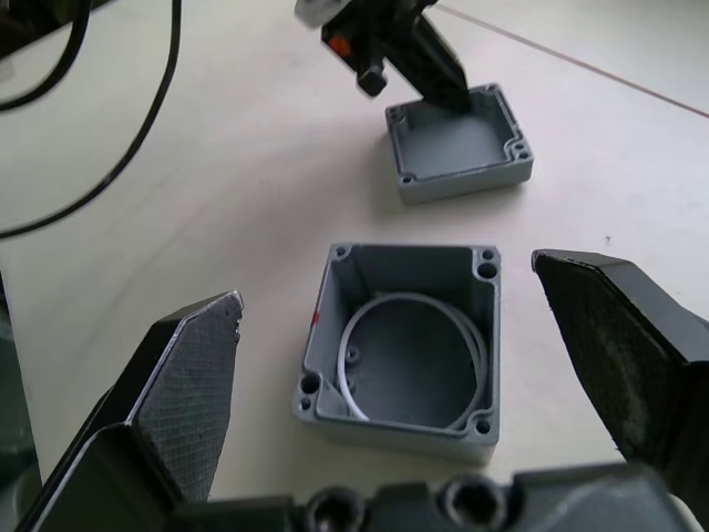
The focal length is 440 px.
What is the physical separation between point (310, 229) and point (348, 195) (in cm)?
3.4

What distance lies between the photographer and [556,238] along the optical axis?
0.747 ft

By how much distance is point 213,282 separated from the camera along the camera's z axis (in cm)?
26.4

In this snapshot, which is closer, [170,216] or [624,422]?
[624,422]

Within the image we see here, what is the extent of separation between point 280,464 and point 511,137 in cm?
21.5

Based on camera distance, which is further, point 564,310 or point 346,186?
point 346,186

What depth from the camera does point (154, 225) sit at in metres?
0.300

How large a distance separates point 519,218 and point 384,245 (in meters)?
0.093

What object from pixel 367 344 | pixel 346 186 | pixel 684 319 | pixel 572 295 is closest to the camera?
pixel 684 319

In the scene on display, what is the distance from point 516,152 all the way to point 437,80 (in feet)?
0.217

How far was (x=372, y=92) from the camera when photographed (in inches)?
9.73

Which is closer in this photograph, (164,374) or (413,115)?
(164,374)

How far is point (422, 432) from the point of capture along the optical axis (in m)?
0.151

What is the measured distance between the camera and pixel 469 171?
246 mm

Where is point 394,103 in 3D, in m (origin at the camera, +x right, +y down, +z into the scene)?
(0.029, -0.118, 0.321)

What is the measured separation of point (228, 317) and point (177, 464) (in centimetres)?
3.8

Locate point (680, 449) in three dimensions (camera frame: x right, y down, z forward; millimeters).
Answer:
(47, 27, 62)

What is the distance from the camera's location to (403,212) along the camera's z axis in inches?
10.29

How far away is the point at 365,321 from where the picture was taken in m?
0.211

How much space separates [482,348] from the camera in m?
0.186

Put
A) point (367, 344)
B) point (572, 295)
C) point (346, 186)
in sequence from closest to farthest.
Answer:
1. point (572, 295)
2. point (367, 344)
3. point (346, 186)

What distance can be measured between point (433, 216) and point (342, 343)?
0.098 meters

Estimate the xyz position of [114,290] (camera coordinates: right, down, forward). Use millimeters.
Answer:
(-153, 18, 274)
